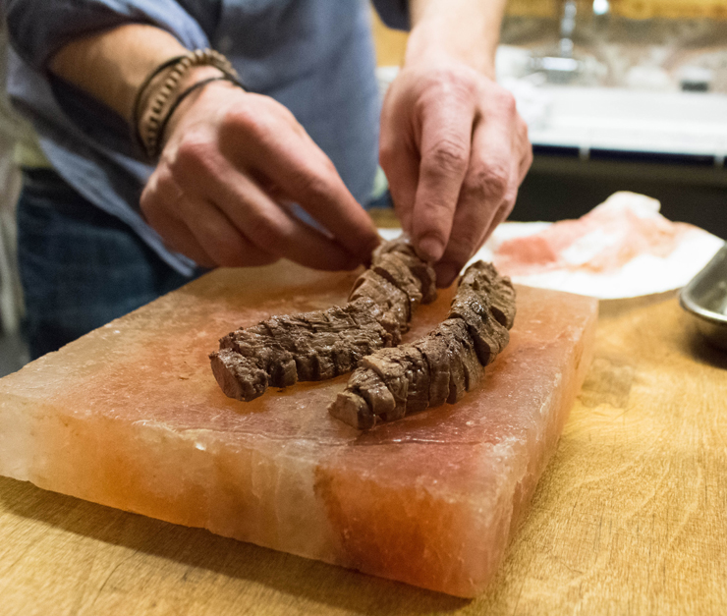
The camera sees the sliced cooked meat @ (329, 330) at a depth of 18.9 inches.
The camera sees the surface at (676, 259) at a depth of 27.1 inches.
The camera sees the brown leather bracelet @ (168, 89) at a depth of 22.8 inches.
The camera sees the surface at (676, 501) at a depth of 17.6 inches.
The camera sees the surface at (126, 476) at a depth of 17.3 inches.
The camera sees the surface at (152, 131) at a depth of 23.0 inches.
